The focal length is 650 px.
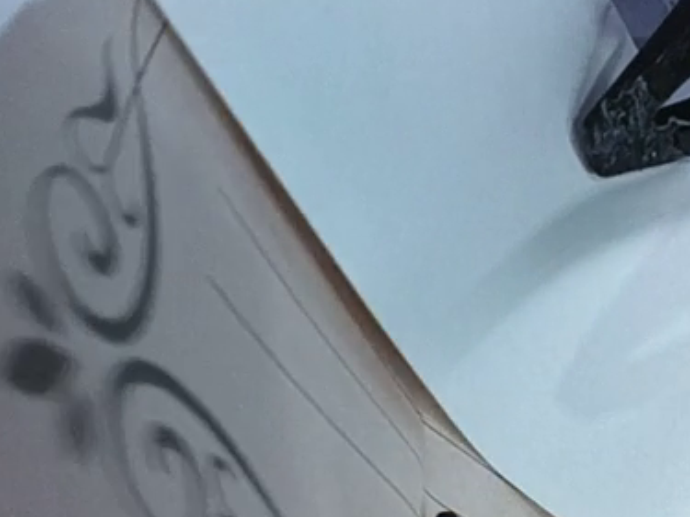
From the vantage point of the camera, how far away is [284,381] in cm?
10.5

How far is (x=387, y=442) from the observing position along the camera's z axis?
0.116 metres

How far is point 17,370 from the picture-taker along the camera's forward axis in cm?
8.1

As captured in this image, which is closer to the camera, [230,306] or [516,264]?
[230,306]

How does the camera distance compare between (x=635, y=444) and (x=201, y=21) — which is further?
(x=635, y=444)

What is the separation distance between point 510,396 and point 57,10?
0.374 ft

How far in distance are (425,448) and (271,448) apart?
0.034m

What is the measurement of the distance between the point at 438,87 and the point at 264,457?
7.8 centimetres

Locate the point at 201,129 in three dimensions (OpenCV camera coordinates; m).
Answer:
(-0.023, -0.020, 0.100)

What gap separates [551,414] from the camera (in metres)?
0.141

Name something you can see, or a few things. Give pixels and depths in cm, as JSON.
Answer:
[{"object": "papers", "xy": [431, 159], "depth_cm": 12.4}]

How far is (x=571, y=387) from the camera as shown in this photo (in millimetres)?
145

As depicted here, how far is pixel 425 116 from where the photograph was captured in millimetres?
124

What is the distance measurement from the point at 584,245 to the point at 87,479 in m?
0.118

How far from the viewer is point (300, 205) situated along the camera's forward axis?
109 millimetres

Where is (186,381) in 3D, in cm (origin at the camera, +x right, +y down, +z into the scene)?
(-2.4, 1.9, 9.5)

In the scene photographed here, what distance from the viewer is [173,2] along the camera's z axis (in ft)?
0.322

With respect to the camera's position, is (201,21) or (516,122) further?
(516,122)
